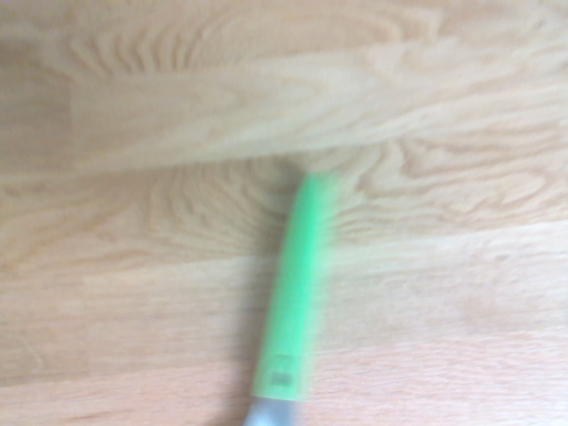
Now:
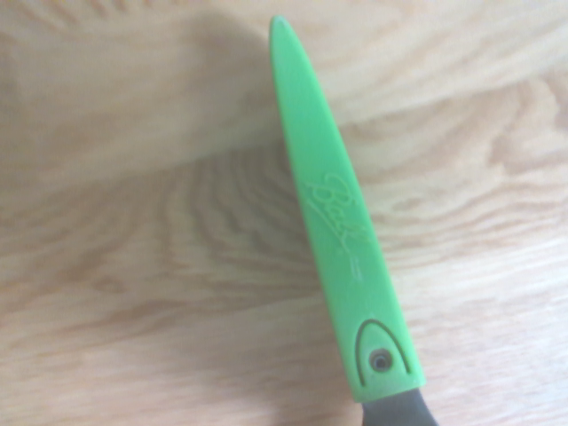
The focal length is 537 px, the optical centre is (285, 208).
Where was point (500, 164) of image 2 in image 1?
[363, 191]
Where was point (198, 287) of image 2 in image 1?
[162, 244]
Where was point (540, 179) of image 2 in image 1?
[387, 204]
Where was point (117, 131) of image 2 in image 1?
[127, 142]
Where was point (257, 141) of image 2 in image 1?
[212, 158]
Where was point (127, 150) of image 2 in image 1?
[131, 154]
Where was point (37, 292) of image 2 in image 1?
[62, 235]
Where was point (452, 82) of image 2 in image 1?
[338, 137]
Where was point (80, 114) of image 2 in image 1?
[106, 129]
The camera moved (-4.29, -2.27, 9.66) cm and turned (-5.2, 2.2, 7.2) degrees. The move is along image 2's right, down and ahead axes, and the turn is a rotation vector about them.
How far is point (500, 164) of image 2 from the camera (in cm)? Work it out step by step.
Match in image 1: (363, 191)
Lens distortion: small
With the camera's turn undone = (363, 191) rotated by (5.2, -2.2, -7.2) degrees = (337, 134)
Shift in x = 337 - 500 = -163 px
Pixels from centre = 337 - 285 = 52 px
Depth = (focal length * move right - pixels from centre * move ahead) / shift = (537 * (-4.29) - 52 * 9.66) / (-163) = (-2303.73 - 502.32) / (-163) = -2806.05 / (-163) = 17.2 cm
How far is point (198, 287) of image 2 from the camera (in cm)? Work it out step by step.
Match in image 1: (162, 244)
Lens distortion: small
With the camera's turn undone = (162, 244) rotated by (5.2, -2.2, -7.2) degrees = (143, 212)
Shift in y = 212 - 287 = -75 px
Pixels from centre = 212 - 208 = 4 px
Depth = (focal length * move down - pixels from centre * move ahead) / shift = (537 * (-2.27) - 4 * 9.66) / (-75) = (-1218.99 - 38.64) / (-75) = -1257.63 / (-75) = 16.8 cm
